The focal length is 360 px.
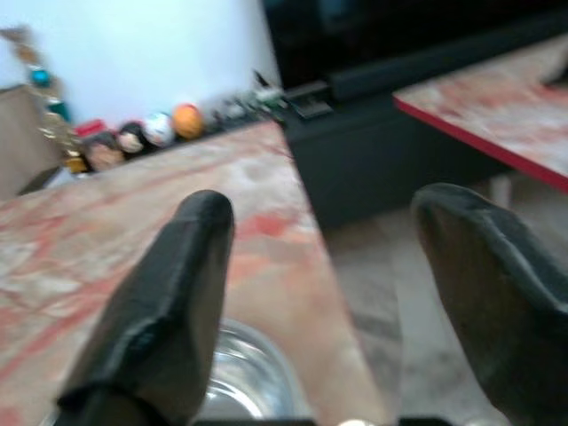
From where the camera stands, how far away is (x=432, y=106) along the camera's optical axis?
0.56 m

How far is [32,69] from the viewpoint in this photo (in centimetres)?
122.9

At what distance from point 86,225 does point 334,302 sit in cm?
41.0

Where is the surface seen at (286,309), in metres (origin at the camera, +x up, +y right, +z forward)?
(-0.080, 0.006, 0.286)

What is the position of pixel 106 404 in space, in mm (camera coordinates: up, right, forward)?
(-27, -24, 50)

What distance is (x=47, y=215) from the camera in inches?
23.66

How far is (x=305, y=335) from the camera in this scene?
0.852 feet

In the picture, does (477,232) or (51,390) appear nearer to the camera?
(477,232)

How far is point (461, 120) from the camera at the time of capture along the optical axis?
0.49m

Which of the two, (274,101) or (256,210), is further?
(274,101)

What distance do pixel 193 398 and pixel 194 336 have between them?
14 mm

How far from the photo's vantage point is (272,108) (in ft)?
4.40

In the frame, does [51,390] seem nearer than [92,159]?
Yes

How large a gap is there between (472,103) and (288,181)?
30.6cm

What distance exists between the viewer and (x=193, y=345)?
6.4 centimetres

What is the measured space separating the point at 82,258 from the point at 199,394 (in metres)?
0.44

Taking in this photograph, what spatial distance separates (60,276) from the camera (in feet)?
1.38

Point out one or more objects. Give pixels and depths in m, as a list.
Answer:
- steel bowl [244,377]: 0.231 m
